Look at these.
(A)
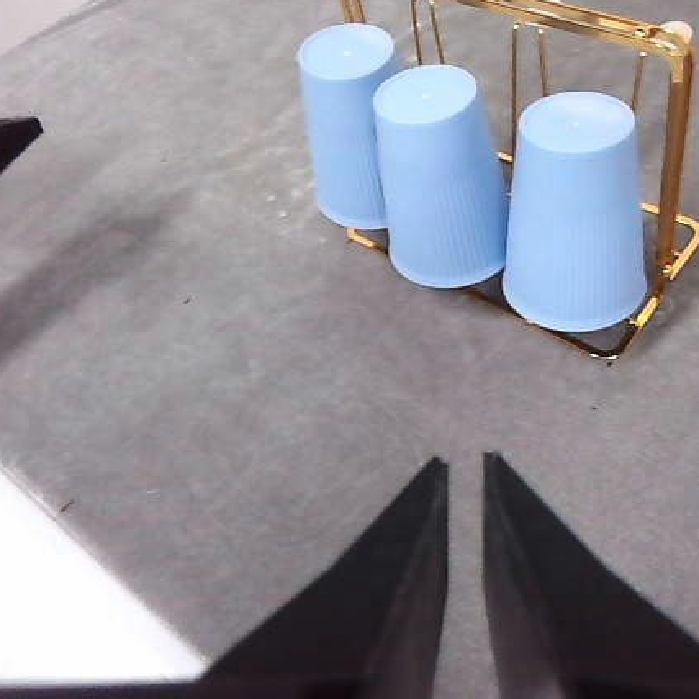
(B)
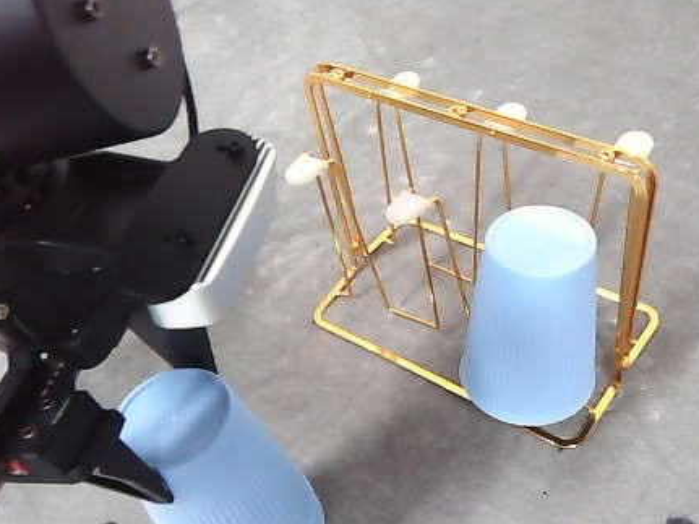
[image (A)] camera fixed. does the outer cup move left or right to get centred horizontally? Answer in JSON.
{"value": "left"}
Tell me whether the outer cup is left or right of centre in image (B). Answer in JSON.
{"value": "right"}
